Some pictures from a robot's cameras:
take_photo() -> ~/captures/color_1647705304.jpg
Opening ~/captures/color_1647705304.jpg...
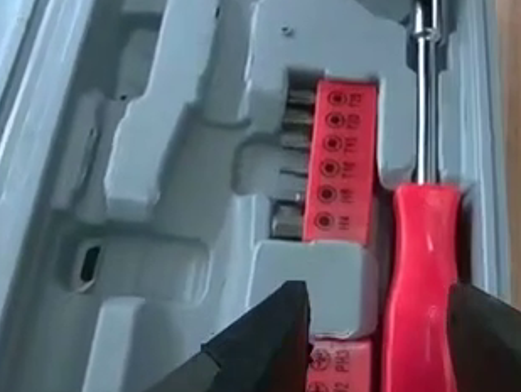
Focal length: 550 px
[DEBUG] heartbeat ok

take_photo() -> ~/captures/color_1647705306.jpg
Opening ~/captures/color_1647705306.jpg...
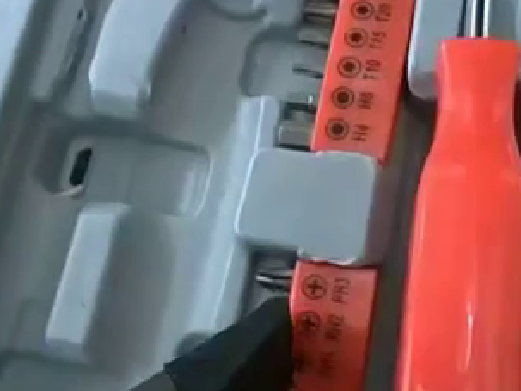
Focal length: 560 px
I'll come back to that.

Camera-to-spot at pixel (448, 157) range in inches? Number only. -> 3.6
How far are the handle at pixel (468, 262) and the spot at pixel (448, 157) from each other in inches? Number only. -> 0.7
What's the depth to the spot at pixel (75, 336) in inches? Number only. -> 4.4
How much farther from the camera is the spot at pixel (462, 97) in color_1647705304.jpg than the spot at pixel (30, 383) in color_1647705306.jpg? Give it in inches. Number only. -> 1.1
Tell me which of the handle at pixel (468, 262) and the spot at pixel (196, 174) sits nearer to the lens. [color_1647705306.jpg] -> handle at pixel (468, 262)
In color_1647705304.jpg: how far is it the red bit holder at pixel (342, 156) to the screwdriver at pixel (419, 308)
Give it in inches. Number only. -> 1.7
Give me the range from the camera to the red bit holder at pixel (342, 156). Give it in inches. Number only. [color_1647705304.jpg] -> 5.5
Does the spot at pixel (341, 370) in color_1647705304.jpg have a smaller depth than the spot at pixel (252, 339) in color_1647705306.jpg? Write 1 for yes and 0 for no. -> 0
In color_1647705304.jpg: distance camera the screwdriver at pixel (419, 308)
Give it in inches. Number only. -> 4.6
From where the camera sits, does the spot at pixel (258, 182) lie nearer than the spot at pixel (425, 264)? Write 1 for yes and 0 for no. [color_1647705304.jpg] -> 0
